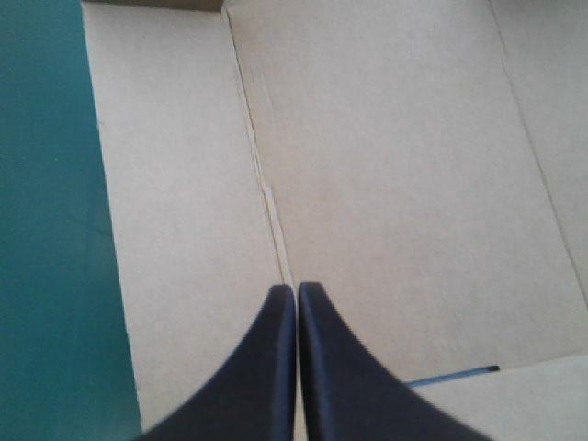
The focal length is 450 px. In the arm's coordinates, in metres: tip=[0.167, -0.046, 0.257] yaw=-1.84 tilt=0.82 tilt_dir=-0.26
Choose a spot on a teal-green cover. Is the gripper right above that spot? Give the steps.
Teal-green cover: at (66, 369)
Going straight down, the gripper lands at: (302, 381)
Gap right in the image ≈ -0.164 m
Gap up in the image ≈ 0.015 m
Image right, in the arm's axes = (cos(yaw), sin(yaw)) = (cos(-1.84), sin(-1.84)) = (-0.266, -0.964)
Image up, in the arm's axes = (-sin(yaw), cos(yaw)) = (0.964, -0.266)
Move = gap right × image right + gap up × image up = -0.164 × (-0.266, -0.964) + 0.015 × (0.964, -0.266) = (0.058, 0.154) m
Goal = tip + move = (0.167, -0.046) + (0.058, 0.154) = (0.225, 0.108) m
Length of the move = √(0.058² + 0.154²) = 0.165 m
Lined up (within 0.02 m)? 0.165 ≥ 0.02, so no
